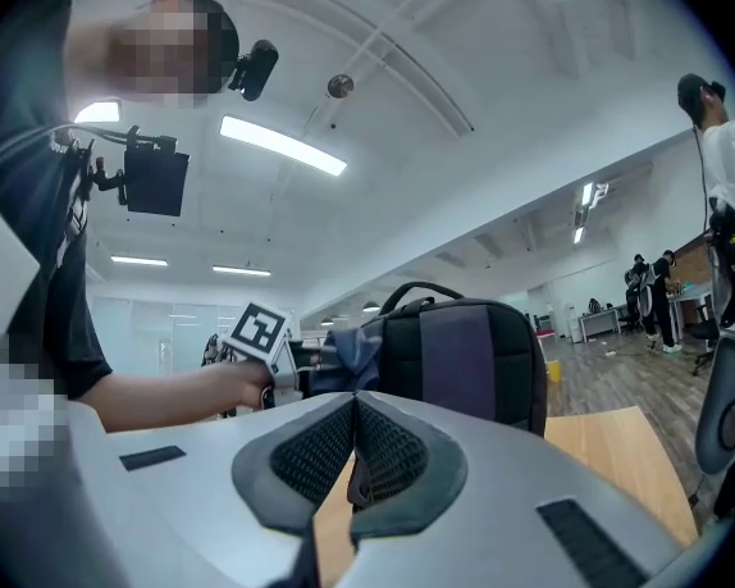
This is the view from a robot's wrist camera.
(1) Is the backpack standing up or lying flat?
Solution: Standing upright
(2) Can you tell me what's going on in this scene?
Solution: A person in dark clothing is reaching towards a dark backpack on a light wooden table, holding a device with a black-and-white square marker next to some blue-grey fabric. The jaws of a gripper fill the foreground. Other people are standing on the right side of the room, some of them near tables in the background.
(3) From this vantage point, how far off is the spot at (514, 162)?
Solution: 1.58m from the camera.
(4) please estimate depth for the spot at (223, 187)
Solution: The camera is 2.42m from the spot at (223, 187).
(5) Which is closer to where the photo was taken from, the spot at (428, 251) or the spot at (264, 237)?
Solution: The spot at (428, 251) is in front.
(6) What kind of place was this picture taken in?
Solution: It is a large, white-walled indoor workspace with bright ceiling lights and a wood-look floor.
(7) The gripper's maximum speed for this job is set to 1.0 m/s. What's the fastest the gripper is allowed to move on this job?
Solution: The gripper may move at up to 1.0 m/s.
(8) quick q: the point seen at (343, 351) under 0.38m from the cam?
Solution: Yep.
